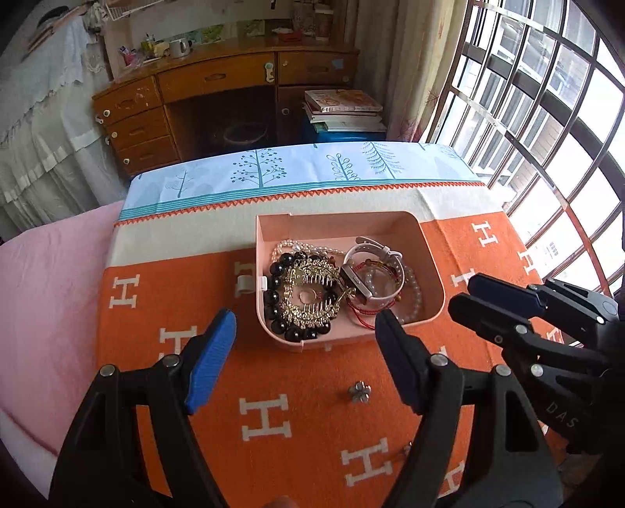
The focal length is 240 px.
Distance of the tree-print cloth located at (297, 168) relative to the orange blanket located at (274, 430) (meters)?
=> roughly 0.35 meters
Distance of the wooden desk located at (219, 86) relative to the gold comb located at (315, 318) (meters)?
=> roughly 0.99 meters
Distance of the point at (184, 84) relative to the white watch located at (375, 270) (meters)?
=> roughly 1.01 meters
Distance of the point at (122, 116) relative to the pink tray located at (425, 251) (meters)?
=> roughly 1.21 meters
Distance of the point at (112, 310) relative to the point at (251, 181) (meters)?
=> roughly 0.27 meters
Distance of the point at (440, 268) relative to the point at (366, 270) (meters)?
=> roughly 0.10 meters
